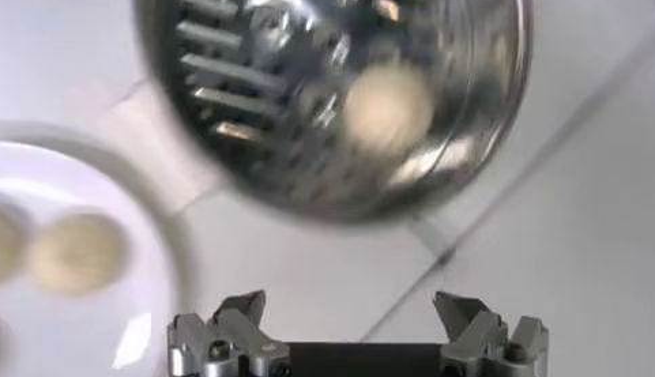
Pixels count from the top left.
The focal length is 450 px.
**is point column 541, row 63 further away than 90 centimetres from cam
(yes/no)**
No.

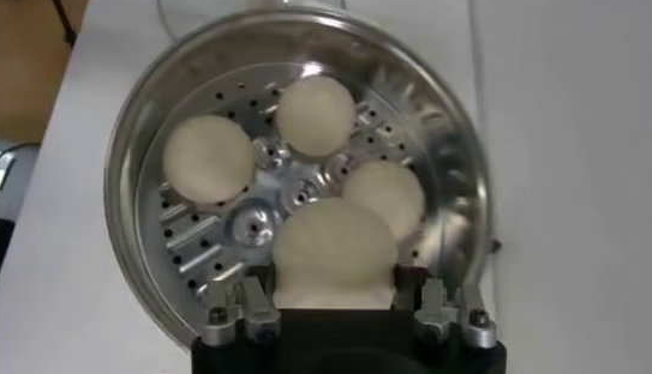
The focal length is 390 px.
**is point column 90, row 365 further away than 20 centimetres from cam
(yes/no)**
Yes.

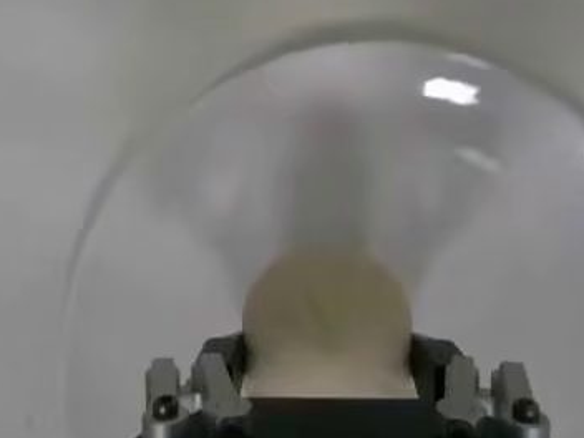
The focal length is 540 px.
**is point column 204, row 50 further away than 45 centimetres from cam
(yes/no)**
No.

